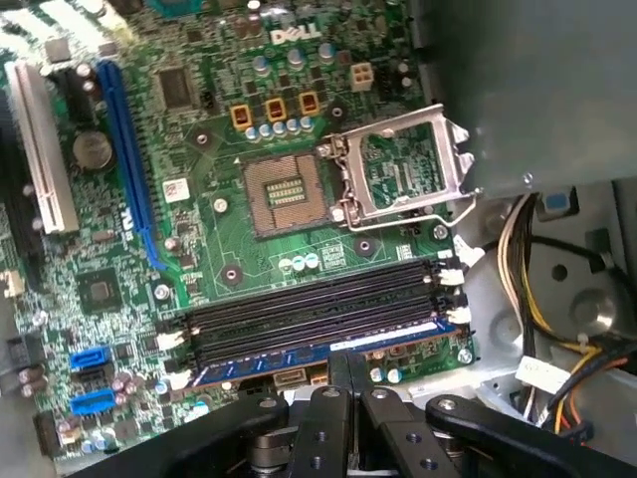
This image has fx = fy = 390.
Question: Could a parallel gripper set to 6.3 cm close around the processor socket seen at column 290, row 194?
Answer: Yes.

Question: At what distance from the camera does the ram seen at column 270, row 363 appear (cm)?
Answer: 19.8 cm.

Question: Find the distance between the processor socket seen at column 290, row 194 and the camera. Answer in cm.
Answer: 21.4 cm, roughly.

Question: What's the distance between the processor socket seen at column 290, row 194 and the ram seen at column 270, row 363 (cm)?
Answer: It's about 8.9 cm.

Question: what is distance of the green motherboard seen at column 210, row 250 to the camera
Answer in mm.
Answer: I'd say 214 mm.

